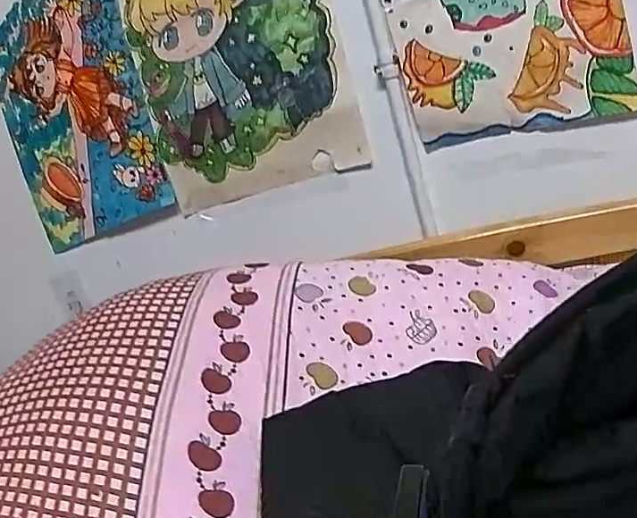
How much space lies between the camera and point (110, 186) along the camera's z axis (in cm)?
70.6

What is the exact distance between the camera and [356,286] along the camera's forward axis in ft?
1.281

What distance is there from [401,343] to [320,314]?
58mm

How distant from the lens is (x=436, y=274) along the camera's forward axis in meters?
0.400

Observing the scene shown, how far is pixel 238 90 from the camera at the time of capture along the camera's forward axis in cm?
62.5

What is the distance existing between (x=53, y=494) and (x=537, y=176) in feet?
1.828

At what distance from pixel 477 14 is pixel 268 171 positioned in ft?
0.976

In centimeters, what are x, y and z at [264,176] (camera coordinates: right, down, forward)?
(-6.6, -9.9, 65.9)

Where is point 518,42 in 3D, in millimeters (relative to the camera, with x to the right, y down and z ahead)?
(202, -242, 538)

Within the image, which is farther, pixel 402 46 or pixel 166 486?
pixel 402 46

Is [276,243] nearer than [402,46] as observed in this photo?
No

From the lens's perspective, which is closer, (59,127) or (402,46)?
(402,46)

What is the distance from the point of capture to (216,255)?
0.710 m

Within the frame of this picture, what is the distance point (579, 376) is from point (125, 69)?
2.210ft

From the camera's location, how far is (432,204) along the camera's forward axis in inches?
24.79

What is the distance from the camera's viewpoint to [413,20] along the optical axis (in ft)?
1.825

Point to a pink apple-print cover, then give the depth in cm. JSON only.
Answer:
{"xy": [368, 330], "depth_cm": 36.0}

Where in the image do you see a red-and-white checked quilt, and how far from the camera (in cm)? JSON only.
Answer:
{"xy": [37, 481], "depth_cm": 26.1}

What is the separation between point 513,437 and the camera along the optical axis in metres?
0.102
